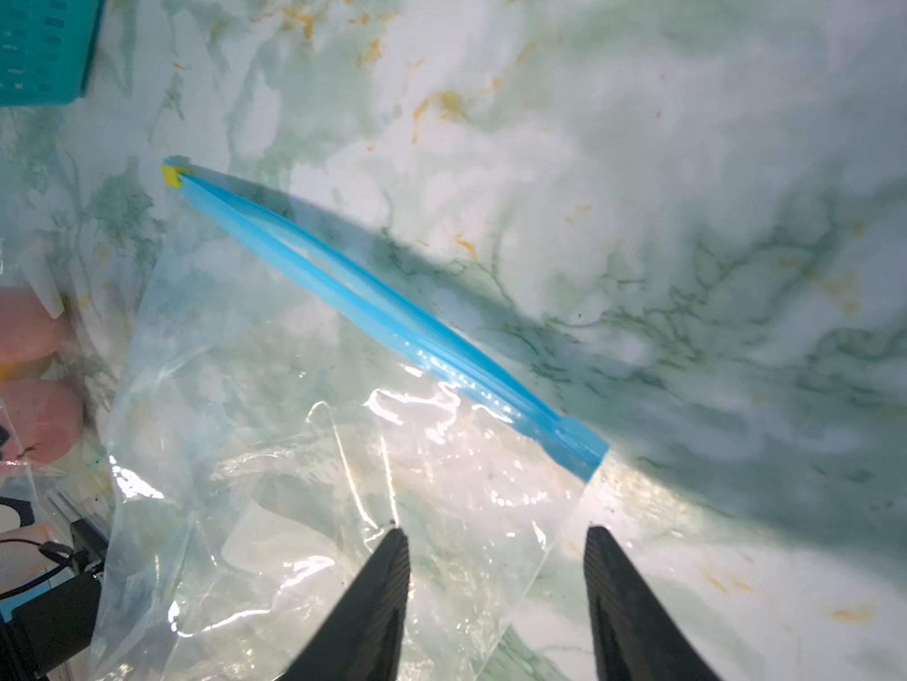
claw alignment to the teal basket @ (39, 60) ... left 26 cm, then up 12 cm
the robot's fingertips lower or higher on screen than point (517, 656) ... higher
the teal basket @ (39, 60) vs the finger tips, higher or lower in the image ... higher
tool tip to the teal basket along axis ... 20 cm
